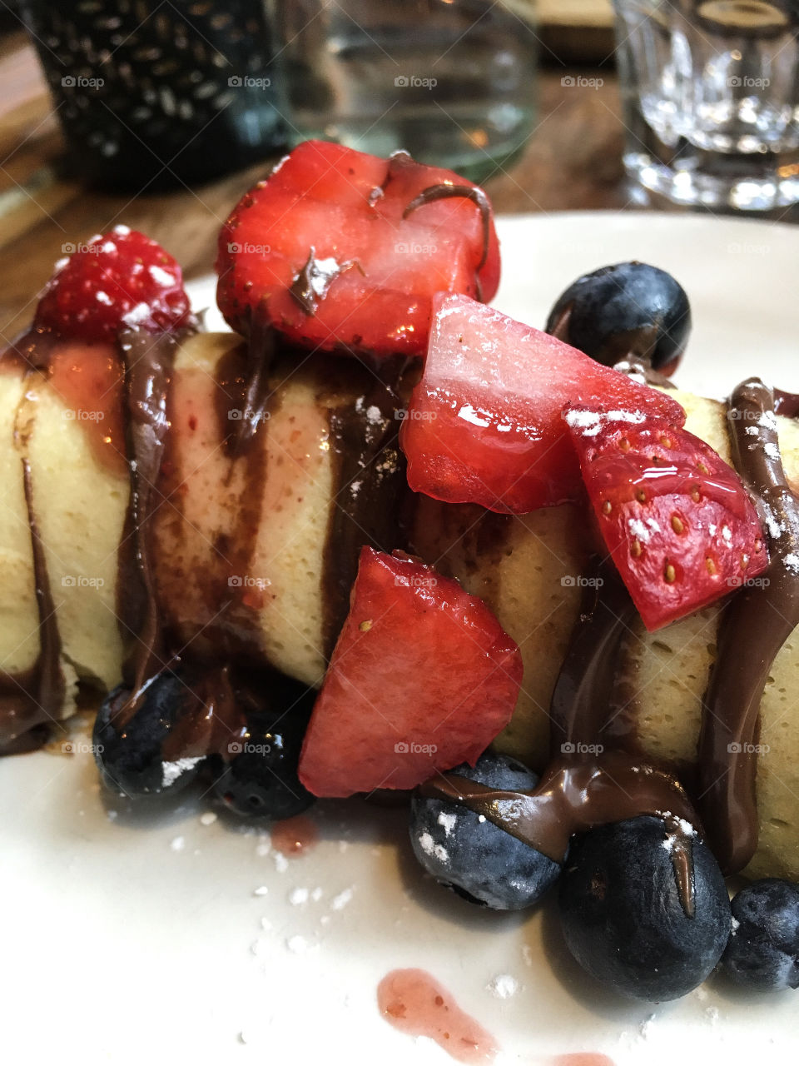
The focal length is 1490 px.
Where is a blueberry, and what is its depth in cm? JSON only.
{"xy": [642, 912], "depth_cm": 12.6}
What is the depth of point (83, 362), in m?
0.148
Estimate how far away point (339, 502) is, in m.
0.142
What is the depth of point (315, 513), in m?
0.143
